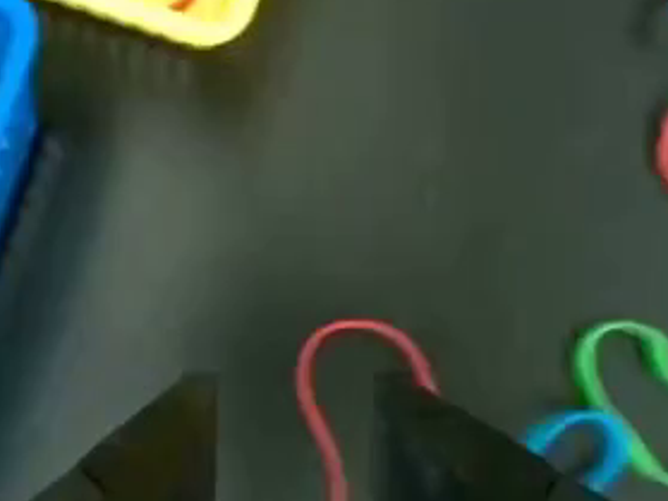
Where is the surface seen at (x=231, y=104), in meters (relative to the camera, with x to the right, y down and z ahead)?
(-0.028, -0.039, 0.209)

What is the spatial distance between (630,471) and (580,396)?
24 millimetres

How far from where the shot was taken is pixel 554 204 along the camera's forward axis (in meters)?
0.217

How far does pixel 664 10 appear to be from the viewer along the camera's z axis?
22.3 cm

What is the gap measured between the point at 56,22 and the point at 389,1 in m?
0.091

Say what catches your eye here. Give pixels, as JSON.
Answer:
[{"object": "single red band", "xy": [331, 459]}]

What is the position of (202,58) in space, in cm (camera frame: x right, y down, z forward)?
(-3.6, -5.2, 20.8)

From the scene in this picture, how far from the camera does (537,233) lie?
216 mm

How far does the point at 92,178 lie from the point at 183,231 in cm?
2.9

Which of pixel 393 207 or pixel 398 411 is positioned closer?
pixel 398 411

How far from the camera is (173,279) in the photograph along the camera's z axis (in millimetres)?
205

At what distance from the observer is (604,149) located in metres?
0.219

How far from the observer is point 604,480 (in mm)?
214

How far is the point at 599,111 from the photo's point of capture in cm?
22.0

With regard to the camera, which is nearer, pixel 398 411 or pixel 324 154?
pixel 398 411

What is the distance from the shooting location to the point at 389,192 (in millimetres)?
213
